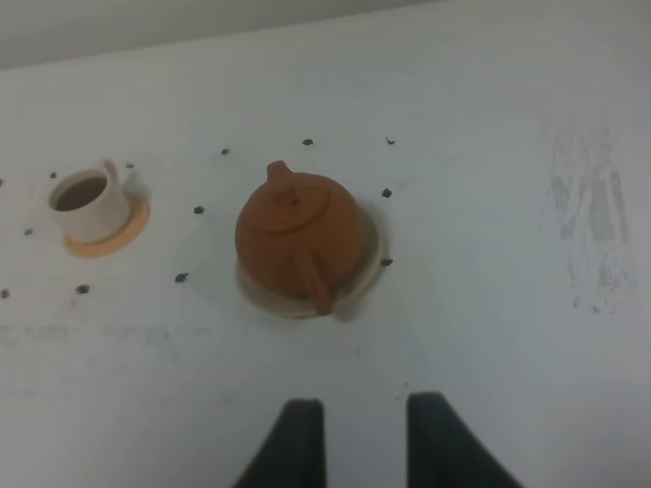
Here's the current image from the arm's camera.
(1) Report the depth value at the small round reddish-brown clay teapot.
Solution: The small round reddish-brown clay teapot sits 43.2 centimeters from the camera.
(2) Locate a round pale beige saucer with one point.
Solution: (360, 277)
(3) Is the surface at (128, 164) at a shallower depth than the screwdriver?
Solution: The camera can't see the screwdriver from here.
